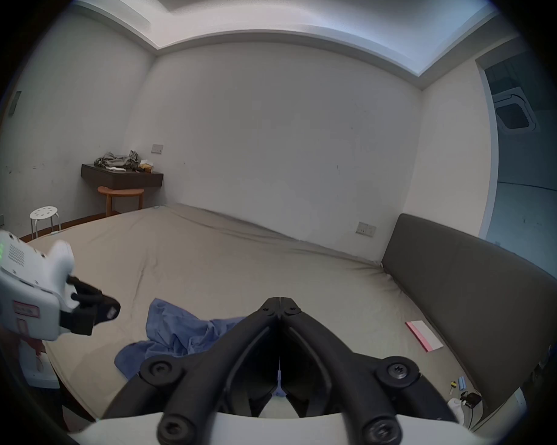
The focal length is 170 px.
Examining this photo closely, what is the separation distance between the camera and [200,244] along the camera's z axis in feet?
2.828

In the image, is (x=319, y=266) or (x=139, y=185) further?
(x=139, y=185)

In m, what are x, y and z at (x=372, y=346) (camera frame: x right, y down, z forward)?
(0.331, 0.435, 0.443)

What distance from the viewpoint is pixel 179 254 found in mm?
707

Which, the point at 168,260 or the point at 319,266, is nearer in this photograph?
the point at 168,260

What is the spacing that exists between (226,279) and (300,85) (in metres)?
1.568

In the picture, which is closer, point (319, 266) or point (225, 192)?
point (319, 266)

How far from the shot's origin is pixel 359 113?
1173mm

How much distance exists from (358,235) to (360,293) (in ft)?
2.235

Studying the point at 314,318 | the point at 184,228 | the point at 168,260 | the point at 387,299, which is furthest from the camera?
the point at 184,228

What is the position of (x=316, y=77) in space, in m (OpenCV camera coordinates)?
(0.325, -1.290, 1.148)

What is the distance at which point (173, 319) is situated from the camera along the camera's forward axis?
13.27 inches

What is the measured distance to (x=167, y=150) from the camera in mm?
1432

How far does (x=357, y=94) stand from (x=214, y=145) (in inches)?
53.38

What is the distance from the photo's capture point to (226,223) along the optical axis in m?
1.303

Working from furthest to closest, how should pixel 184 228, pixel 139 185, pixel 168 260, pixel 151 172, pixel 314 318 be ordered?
pixel 151 172
pixel 139 185
pixel 184 228
pixel 168 260
pixel 314 318

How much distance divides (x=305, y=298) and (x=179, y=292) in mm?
490

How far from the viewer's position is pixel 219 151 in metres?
1.382

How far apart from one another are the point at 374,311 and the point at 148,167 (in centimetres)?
206.2

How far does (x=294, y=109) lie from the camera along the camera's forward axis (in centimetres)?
124.0

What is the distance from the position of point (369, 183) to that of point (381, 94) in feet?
2.893

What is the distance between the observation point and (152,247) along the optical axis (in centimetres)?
67.2

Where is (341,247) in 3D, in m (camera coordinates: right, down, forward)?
(0.539, 0.211, 1.411)
